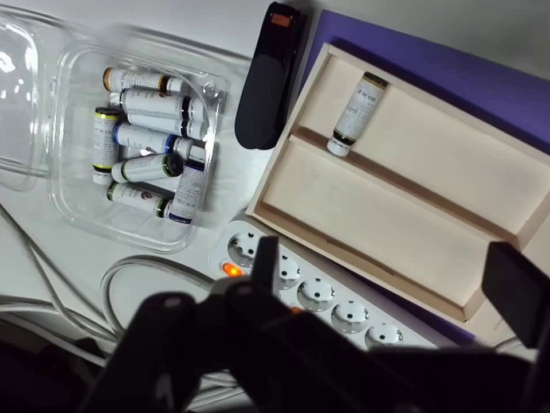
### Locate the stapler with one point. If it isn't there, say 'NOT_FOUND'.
(269, 81)

